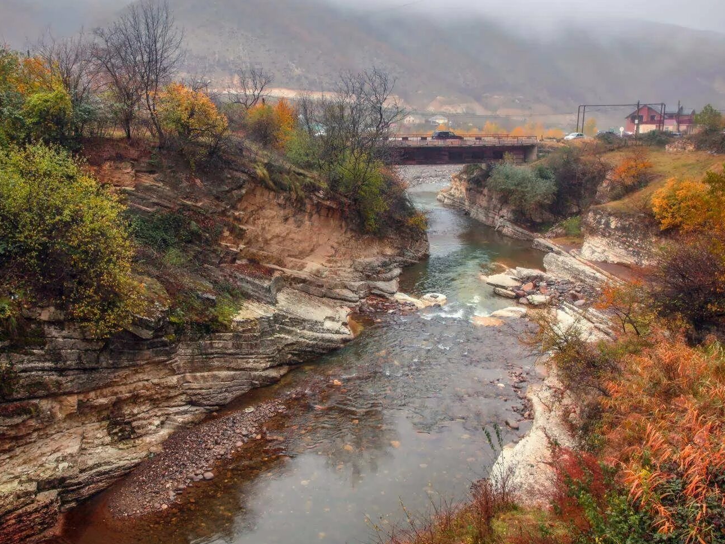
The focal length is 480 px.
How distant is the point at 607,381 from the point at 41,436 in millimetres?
16431

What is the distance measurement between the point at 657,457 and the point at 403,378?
11.7 meters

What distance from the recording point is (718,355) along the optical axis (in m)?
14.1

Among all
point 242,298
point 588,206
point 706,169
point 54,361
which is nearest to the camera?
point 54,361

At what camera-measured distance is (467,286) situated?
112ft

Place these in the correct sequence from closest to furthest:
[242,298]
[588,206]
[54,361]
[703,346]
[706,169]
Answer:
[54,361], [703,346], [242,298], [706,169], [588,206]

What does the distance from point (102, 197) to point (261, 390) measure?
30.8 feet

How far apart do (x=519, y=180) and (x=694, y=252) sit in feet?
113

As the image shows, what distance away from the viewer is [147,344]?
15891mm

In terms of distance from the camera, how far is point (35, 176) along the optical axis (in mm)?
14719

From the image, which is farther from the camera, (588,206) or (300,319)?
(588,206)

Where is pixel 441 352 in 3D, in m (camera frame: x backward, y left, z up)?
(-23.47, -3.71, -3.85)

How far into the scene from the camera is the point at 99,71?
25835mm

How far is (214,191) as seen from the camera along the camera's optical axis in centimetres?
2462

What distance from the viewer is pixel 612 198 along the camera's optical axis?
44.7 metres

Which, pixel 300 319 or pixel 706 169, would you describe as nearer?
pixel 300 319

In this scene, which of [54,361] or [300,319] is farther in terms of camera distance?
[300,319]

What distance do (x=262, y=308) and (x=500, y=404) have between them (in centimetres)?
1076

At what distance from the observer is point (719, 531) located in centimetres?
785

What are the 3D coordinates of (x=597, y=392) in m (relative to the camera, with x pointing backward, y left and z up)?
(-15.53, -7.21, -3.73)

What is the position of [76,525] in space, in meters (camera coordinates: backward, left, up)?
(-12.65, 7.80, -6.90)

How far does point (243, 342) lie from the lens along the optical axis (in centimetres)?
1911

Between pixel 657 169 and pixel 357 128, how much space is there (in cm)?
2772
